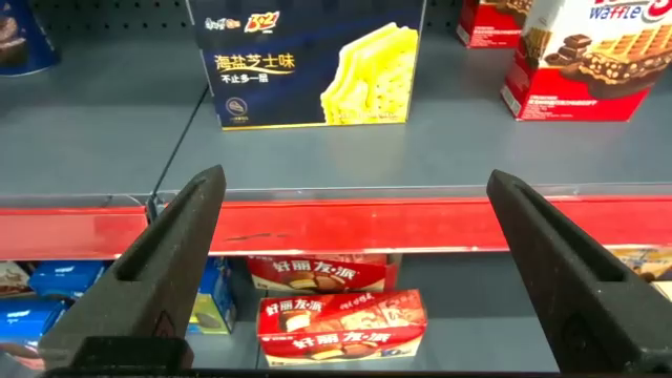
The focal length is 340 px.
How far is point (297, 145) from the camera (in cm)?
28.0
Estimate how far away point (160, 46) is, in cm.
41.9
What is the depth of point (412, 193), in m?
0.243
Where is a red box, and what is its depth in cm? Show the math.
Position in the image: (364, 326)
Edges: (257, 333), (426, 322)
Size in pixels = sqrt((426 - 257)^2 + (333 - 322)^2) = 169 px
Actual size: about 24.2 cm
Depth = focal length * actual size / size in pixels = 340 * 24.2 / 169 = 48.7 cm
